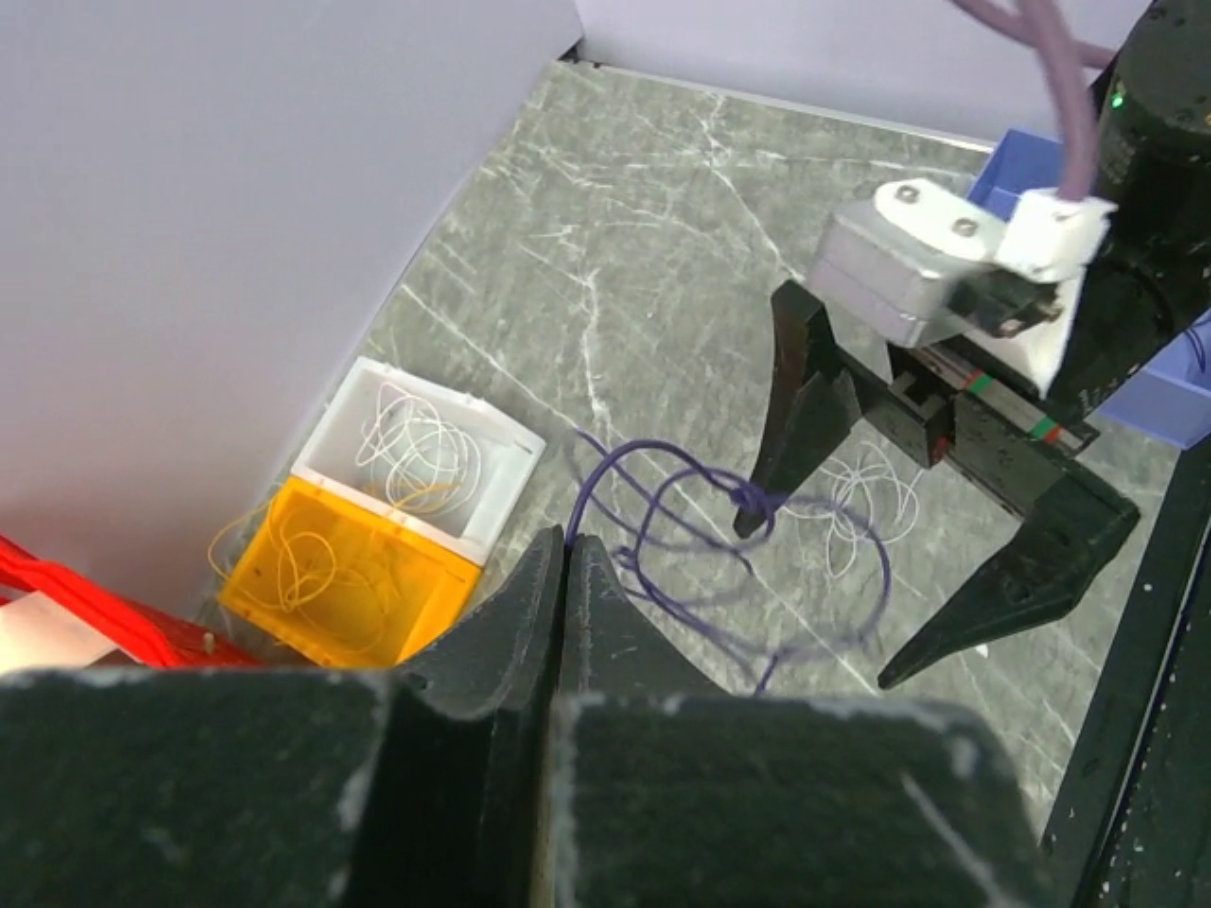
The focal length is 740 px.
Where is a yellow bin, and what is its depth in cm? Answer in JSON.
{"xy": [354, 591], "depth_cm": 66.5}
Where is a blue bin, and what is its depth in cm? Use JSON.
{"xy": [1162, 401], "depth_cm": 51.1}
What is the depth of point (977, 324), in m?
0.186
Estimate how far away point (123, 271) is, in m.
0.531
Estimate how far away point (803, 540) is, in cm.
58.7
